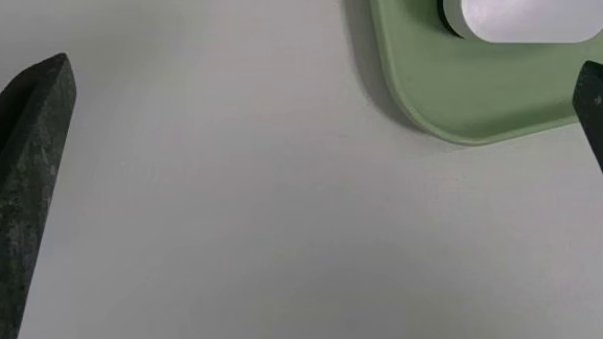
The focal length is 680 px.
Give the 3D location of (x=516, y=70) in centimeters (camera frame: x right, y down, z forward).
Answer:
(8.2, -3.8, 26.1)

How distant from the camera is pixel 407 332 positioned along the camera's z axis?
0.868 ft

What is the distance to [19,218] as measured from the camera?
0.094m

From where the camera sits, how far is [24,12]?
0.218 meters

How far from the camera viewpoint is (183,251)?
0.241m

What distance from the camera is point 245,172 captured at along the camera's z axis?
243 millimetres

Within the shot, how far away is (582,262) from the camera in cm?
27.9

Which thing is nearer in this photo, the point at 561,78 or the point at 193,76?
the point at 193,76

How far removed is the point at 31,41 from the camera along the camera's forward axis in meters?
0.220

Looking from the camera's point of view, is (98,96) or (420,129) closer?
(98,96)

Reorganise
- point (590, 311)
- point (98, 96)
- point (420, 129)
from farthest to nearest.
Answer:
point (590, 311) → point (420, 129) → point (98, 96)

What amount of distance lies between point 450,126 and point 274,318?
0.097m

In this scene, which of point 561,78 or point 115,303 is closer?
point 115,303

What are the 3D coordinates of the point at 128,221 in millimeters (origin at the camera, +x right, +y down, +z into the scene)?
(-61, 18, 235)

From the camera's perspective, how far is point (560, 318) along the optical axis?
280 mm

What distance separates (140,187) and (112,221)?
0.015m

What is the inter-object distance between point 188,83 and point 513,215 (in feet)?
0.446

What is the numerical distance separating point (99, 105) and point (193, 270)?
67 millimetres

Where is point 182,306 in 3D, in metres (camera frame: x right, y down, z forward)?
(-0.043, 0.048, 0.243)

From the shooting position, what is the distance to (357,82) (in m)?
0.249

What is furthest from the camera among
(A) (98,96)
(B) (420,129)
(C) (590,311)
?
(C) (590,311)

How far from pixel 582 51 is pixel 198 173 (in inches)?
6.19

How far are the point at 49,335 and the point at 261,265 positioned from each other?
0.077m
